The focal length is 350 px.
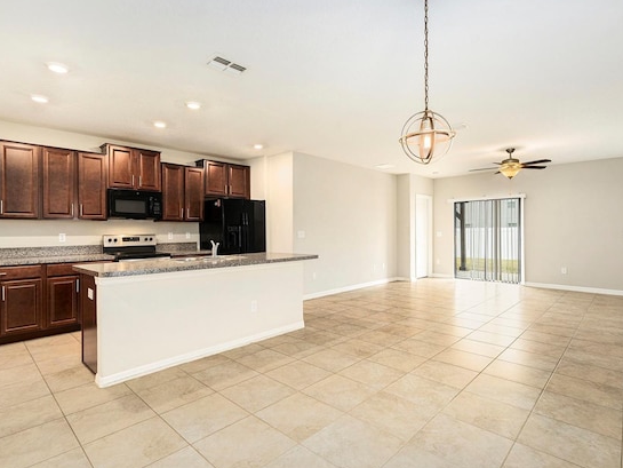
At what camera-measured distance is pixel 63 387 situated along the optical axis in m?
2.71

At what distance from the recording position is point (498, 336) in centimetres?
408

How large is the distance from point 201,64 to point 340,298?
4604 millimetres

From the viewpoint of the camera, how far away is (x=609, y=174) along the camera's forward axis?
265 inches

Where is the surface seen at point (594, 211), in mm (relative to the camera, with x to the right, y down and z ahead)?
(5419, -441, 6862)

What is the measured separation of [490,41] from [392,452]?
282 cm

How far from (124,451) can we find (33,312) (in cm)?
288

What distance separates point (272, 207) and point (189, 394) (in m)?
3.96

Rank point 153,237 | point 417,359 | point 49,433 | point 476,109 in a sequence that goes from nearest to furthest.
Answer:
1. point 49,433
2. point 417,359
3. point 476,109
4. point 153,237

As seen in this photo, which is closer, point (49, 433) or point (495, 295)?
point (49, 433)

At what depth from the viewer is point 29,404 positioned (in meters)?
2.43

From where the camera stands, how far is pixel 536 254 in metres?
7.53

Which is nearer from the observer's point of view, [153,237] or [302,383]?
[302,383]

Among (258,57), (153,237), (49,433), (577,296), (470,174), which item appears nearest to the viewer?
(49,433)

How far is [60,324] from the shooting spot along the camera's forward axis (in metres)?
4.04

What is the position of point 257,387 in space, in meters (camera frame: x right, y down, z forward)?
(-0.43, 1.22, 2.73)

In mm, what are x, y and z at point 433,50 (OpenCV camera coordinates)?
(929, -1399, 2679)

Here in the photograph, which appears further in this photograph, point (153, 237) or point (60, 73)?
point (153, 237)

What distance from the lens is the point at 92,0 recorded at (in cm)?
200

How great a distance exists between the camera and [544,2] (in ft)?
7.06

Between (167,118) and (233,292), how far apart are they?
2.25m

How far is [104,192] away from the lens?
4599mm

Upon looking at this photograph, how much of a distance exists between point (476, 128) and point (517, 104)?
85cm
